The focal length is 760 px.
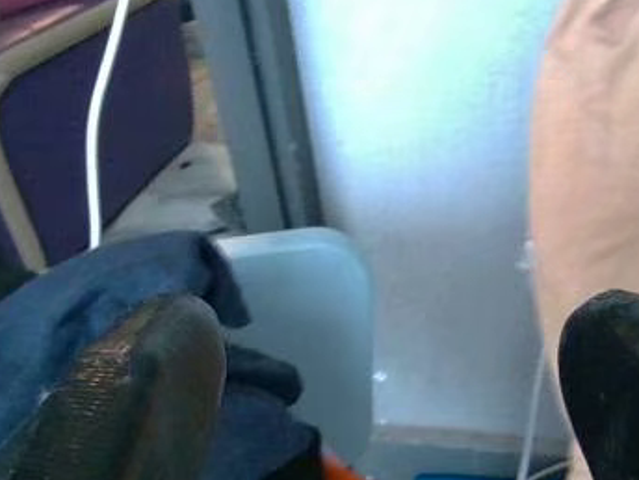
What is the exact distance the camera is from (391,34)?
75.5 centimetres

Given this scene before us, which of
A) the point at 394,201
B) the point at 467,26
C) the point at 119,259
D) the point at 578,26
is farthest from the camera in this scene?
the point at 394,201

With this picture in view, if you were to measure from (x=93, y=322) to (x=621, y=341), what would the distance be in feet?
0.733

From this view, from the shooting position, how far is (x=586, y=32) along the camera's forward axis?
0.715ft

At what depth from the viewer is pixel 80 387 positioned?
7.3cm

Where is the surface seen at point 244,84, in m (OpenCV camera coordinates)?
(-0.075, -0.155, 0.770)

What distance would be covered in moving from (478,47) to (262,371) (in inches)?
20.26

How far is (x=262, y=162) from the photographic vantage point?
816 mm

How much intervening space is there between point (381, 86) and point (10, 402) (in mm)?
584

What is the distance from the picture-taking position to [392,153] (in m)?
0.825

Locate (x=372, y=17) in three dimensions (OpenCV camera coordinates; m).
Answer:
(0.053, -0.218, 0.752)

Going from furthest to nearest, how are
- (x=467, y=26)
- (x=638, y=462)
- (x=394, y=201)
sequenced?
(x=394, y=201), (x=467, y=26), (x=638, y=462)

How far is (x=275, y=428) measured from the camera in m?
0.274

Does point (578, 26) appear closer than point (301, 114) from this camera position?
Yes

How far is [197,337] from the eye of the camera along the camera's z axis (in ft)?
0.308

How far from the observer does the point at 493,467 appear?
3.076 ft

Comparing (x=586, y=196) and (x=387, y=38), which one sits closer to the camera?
(x=586, y=196)

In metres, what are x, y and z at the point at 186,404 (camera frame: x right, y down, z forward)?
(-0.015, 0.019, 0.085)

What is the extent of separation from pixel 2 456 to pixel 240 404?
0.716ft

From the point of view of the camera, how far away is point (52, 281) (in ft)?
0.967

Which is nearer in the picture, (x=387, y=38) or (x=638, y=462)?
(x=638, y=462)

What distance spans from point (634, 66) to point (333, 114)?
621 mm

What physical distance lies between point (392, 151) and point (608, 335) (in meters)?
0.743
